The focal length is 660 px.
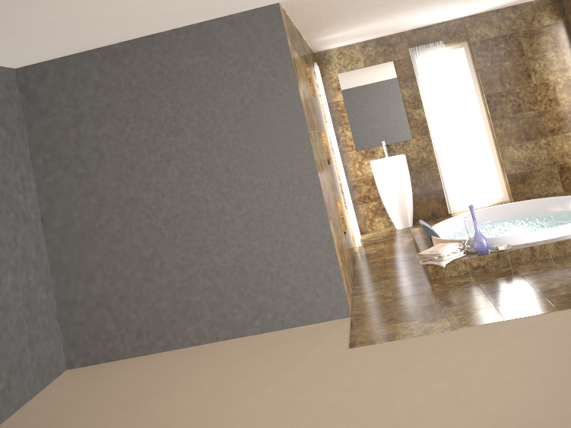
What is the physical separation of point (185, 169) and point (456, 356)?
8.06ft

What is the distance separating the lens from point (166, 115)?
531 centimetres

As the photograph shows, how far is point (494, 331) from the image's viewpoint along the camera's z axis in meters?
4.36

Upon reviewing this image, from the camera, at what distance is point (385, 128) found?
8.87 metres

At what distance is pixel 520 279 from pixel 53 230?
371cm

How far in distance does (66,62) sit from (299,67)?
2025 mm

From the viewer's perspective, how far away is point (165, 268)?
18.0 feet

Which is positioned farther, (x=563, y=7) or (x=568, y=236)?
(x=563, y=7)

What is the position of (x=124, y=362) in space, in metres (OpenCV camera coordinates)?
(-1.27, 1.12, 5.53)

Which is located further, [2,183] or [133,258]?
[133,258]

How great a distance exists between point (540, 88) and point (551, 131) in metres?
0.57

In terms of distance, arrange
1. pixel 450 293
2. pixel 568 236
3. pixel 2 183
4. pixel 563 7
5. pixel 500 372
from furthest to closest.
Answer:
pixel 563 7
pixel 568 236
pixel 450 293
pixel 2 183
pixel 500 372

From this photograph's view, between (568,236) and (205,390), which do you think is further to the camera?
(568,236)

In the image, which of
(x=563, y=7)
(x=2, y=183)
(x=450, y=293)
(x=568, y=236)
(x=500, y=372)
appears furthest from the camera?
(x=563, y=7)

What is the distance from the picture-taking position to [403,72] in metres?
8.74

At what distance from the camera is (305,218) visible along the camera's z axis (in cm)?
529

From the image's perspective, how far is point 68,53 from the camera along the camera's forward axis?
5.28 meters

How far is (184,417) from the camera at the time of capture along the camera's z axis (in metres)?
4.11

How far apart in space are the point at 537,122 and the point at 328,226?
465cm

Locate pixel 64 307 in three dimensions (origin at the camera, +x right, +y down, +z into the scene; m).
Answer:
(-1.80, 0.74, 5.61)

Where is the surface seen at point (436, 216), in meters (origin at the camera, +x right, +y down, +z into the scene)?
(1.97, 0.01, 8.96)

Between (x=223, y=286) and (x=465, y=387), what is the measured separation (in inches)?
89.6

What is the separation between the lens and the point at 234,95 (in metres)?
5.22
